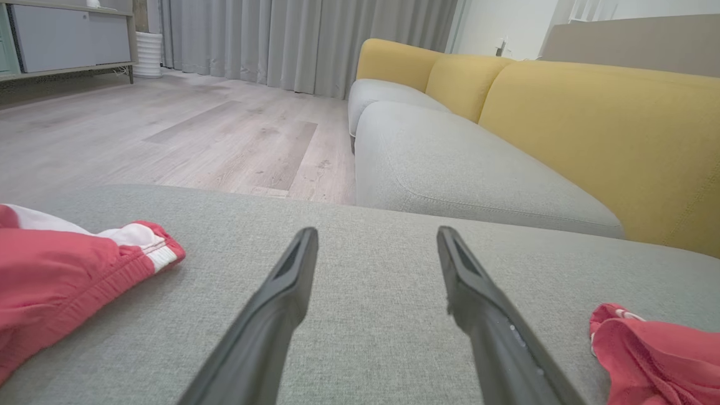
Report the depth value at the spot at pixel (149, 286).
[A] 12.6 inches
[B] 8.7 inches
B
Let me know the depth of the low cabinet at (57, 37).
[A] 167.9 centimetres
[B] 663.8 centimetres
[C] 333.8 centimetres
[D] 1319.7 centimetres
A
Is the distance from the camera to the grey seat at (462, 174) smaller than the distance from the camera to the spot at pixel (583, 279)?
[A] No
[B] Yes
A
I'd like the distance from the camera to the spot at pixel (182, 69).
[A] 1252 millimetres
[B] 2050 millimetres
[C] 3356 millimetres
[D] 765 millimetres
C
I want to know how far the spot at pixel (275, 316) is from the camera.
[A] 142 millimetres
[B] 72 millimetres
B
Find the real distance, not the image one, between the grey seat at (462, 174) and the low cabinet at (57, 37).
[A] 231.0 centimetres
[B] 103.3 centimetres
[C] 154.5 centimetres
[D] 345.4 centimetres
A
